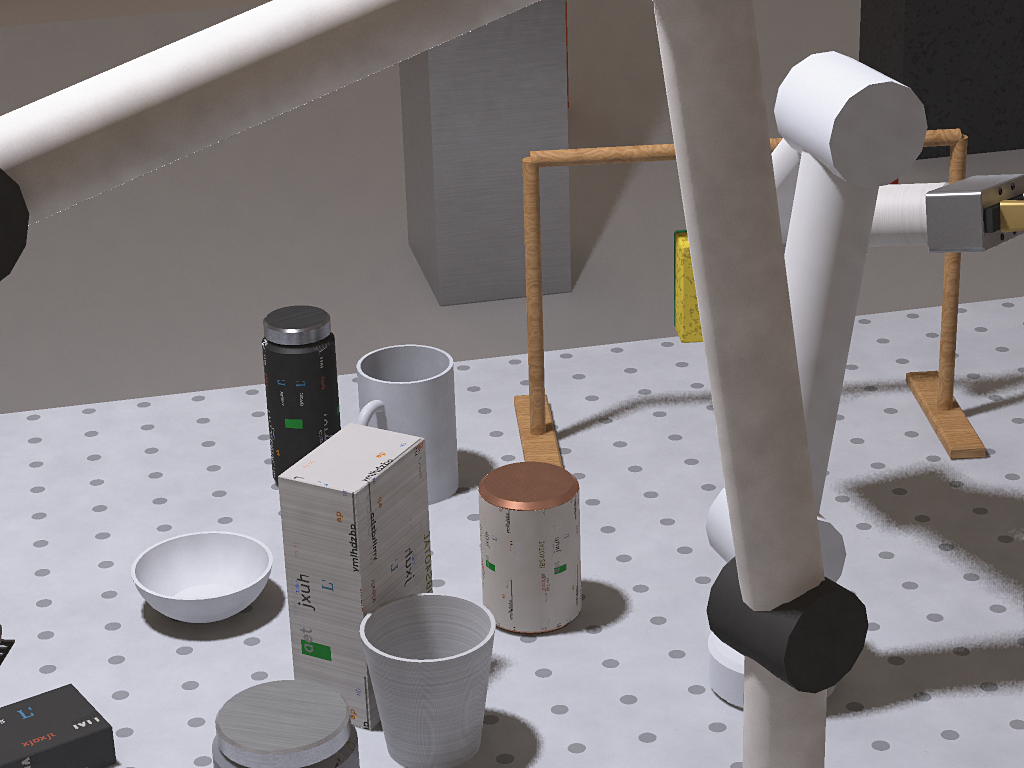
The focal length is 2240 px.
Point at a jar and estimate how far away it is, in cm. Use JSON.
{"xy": [299, 383], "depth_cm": 183.1}
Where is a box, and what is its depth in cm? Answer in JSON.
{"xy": [352, 551], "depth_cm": 148.9}
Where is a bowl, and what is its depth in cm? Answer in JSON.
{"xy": [202, 575], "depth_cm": 173.4}
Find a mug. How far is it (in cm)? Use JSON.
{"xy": [414, 406], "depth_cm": 181.0}
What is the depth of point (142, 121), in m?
1.019
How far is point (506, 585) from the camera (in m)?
1.639
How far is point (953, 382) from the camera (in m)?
1.950
